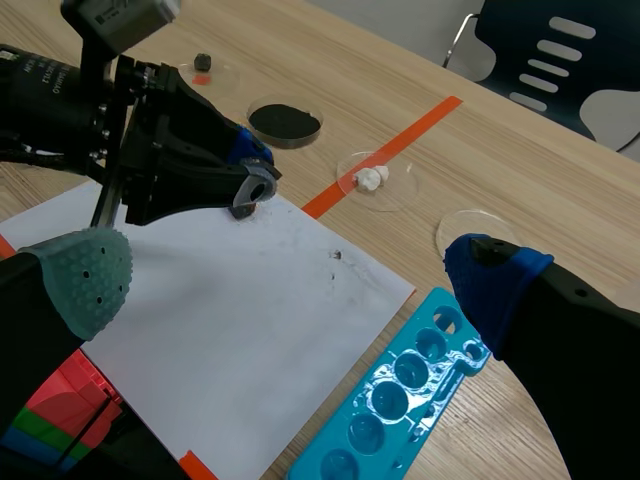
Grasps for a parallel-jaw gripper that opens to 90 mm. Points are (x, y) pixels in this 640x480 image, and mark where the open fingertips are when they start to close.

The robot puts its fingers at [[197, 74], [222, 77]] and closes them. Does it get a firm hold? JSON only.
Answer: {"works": false, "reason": "misses"}

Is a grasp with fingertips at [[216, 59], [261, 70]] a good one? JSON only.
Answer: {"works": false, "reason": "misses"}

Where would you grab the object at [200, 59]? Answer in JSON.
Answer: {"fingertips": [[181, 70], [224, 65]]}

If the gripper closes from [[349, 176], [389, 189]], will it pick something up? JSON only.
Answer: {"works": true}

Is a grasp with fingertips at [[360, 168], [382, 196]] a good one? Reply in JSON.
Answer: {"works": true}

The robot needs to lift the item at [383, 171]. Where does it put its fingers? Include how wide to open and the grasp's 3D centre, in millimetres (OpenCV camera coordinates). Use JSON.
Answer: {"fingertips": [[351, 189], [395, 174]], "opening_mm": 58, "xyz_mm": [51, -59, 418]}

